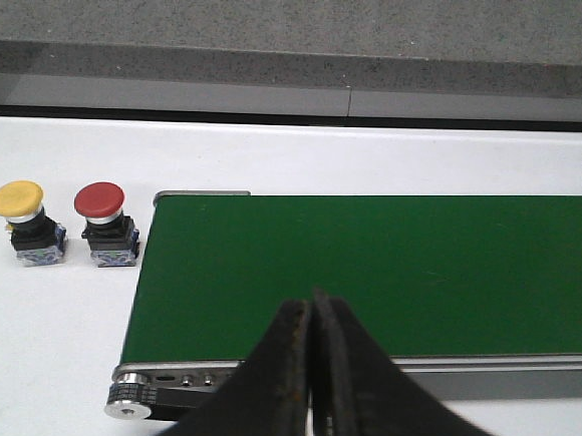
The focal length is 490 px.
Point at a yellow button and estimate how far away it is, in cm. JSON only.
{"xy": [17, 199], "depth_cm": 39.2}
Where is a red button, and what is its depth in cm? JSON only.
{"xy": [99, 199], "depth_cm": 39.9}
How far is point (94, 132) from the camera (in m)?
0.567
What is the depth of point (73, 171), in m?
0.524
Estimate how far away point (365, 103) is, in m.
0.584
